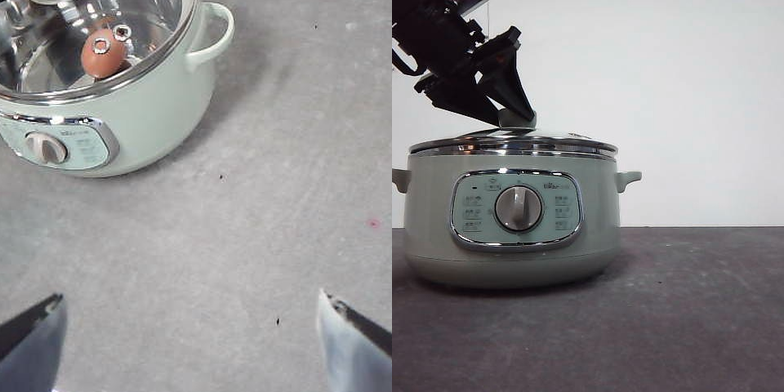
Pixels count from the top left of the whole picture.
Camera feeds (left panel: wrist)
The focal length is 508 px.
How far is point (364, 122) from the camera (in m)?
0.538
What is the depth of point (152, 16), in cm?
54.1
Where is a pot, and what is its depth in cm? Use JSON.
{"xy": [158, 108], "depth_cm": 47.0}
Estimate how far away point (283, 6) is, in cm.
63.9
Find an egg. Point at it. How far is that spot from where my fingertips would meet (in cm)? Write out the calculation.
Where the fingertips would meet: pixel (200, 306), depth ≈ 13.4 cm
Egg: pixel (99, 55), depth ≈ 52.4 cm
Forward = object depth − fingertip depth = 52.4 − 13.4 = 39.0 cm
Right of the fingertips ≈ -10.4 cm
Down from the fingertips ≈ -18.3 cm
Distance = √(forward² + right² + down²) = √(39.0² + (-10.4)² + (-18.3)²) = 44.3 cm
